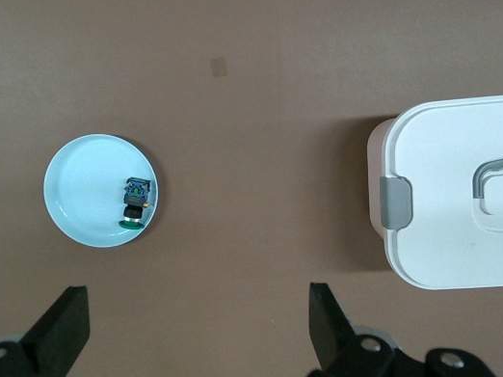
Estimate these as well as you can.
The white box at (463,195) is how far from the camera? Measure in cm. I'd say 45.2 centimeters.
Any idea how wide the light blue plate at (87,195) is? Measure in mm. About 186 millimeters, judging by the image.
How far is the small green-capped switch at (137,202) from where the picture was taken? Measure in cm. The depth is 58.5 centimeters.
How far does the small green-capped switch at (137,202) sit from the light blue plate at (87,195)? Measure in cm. approx 9.4 centimeters
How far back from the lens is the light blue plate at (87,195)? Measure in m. 0.613 meters or so.
